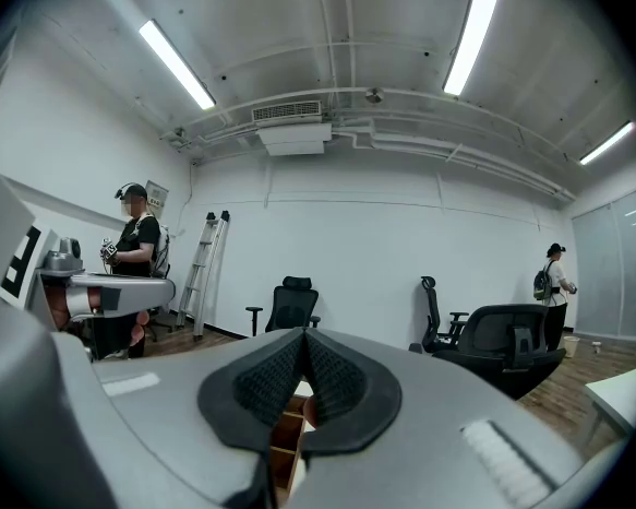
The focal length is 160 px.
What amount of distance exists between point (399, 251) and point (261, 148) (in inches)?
349.44

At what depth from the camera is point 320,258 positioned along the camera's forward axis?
6990 millimetres

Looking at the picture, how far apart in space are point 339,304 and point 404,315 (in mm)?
2646

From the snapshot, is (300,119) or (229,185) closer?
(300,119)

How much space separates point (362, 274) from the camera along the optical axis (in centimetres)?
664.8

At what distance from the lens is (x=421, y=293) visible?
6184 millimetres

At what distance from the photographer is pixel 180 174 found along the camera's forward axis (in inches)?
299.04

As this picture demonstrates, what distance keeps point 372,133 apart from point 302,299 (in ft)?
22.927

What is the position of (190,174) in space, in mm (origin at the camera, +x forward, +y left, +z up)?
(8308, 8233, 5244)

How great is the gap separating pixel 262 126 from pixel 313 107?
2371mm

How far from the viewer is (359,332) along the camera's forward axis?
6.277 m

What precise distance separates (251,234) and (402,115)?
8.814 metres

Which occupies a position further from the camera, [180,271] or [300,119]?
[180,271]

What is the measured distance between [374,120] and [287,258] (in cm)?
749.4

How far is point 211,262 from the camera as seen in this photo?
22.726 feet

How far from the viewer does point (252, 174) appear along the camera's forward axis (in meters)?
8.177

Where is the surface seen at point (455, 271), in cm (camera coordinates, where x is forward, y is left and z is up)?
(608.5, -588.8, -75.0)

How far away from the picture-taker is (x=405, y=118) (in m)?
5.458

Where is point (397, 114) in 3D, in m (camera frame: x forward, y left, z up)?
(5.507, -3.563, 5.947)

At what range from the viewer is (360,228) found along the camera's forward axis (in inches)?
273.65

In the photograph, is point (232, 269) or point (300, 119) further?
point (232, 269)
